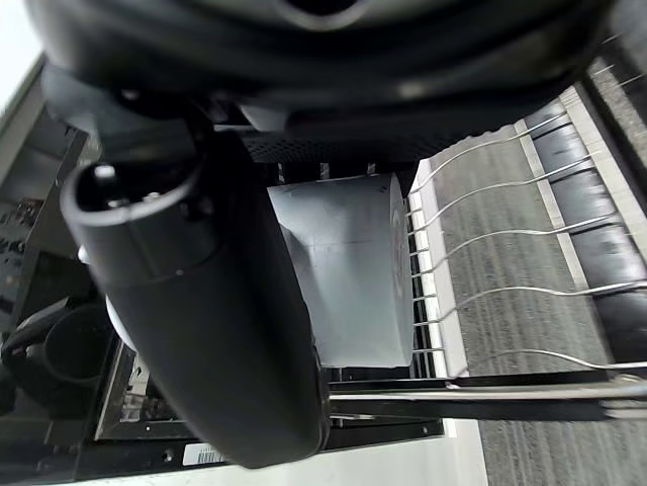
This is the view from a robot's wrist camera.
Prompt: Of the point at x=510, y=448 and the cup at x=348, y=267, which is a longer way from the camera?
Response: The point at x=510, y=448

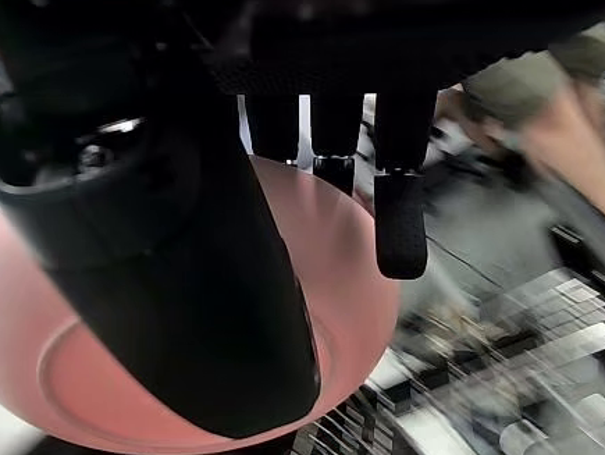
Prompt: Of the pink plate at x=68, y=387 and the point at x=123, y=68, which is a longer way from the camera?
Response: The pink plate at x=68, y=387

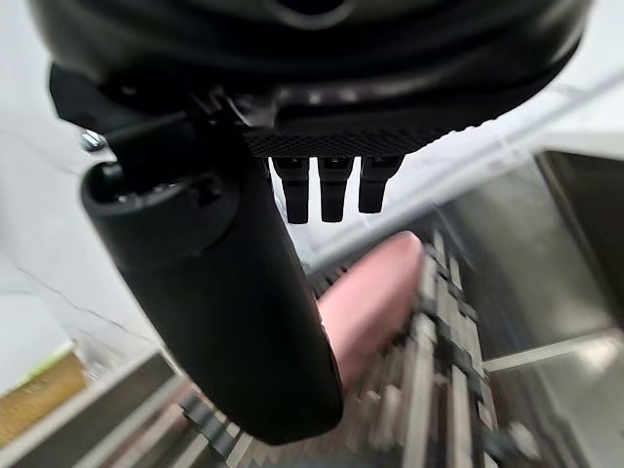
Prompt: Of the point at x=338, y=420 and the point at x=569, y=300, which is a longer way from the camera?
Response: The point at x=569, y=300

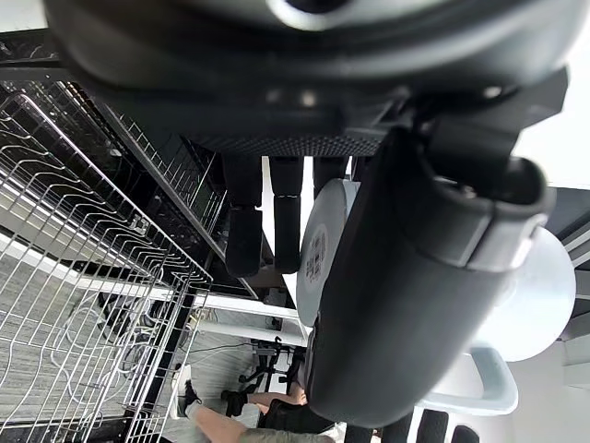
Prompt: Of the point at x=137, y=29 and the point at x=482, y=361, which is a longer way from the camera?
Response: The point at x=482, y=361

